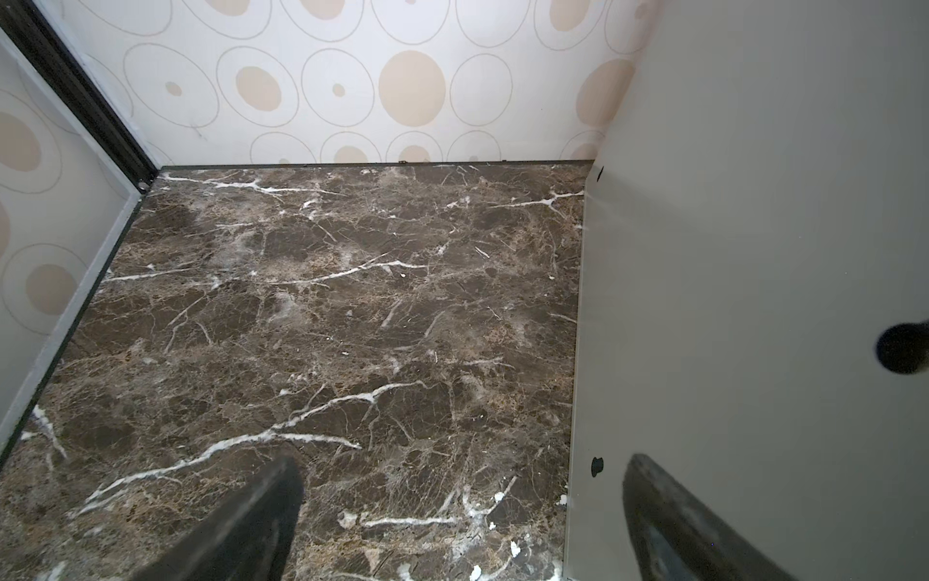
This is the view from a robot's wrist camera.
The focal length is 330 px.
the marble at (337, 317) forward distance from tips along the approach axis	0.279 metres
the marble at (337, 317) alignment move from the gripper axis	left 0.145 metres, then down 0.117 metres
